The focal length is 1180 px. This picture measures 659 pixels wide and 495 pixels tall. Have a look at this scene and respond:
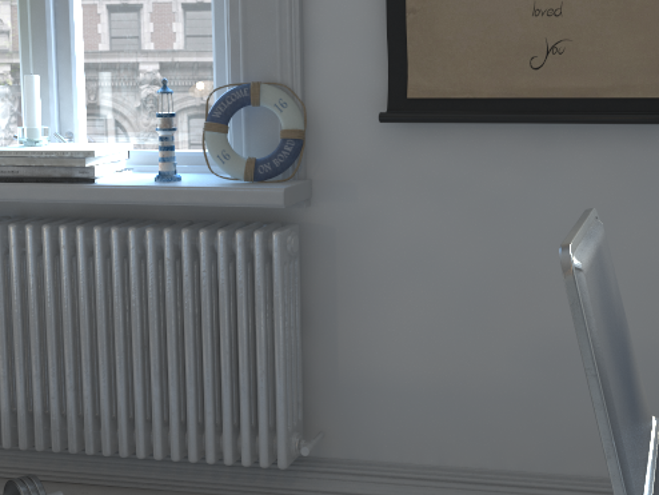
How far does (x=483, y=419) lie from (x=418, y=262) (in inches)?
15.3

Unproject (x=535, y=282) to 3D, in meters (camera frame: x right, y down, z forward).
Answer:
(0.46, 0.08, 2.62)

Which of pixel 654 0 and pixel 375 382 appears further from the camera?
pixel 375 382

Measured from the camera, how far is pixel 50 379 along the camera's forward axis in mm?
2864

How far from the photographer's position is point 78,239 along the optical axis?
2781 millimetres

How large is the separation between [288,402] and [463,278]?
487 mm

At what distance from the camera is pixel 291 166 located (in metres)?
2.72

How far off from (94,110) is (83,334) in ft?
1.90

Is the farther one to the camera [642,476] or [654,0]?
[654,0]

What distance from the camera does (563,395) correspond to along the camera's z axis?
2.64m

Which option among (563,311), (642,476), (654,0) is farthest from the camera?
(563,311)

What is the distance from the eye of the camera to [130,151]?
2983 mm

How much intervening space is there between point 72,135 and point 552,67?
124 cm

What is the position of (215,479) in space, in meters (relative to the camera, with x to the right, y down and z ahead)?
(-0.27, 0.55, 2.89)

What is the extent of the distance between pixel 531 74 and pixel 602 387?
3.79 ft

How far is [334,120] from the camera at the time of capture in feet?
8.86

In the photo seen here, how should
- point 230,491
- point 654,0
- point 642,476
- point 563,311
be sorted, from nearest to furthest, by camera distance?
point 642,476
point 654,0
point 563,311
point 230,491

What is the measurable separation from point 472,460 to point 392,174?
0.68 metres

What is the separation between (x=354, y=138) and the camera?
2.69 metres

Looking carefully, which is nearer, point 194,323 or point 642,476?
point 642,476

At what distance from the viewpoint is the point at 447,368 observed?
2716 mm

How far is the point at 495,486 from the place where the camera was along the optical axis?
2703 millimetres

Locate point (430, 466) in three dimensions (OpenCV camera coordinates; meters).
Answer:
(0.23, 0.51, 2.76)
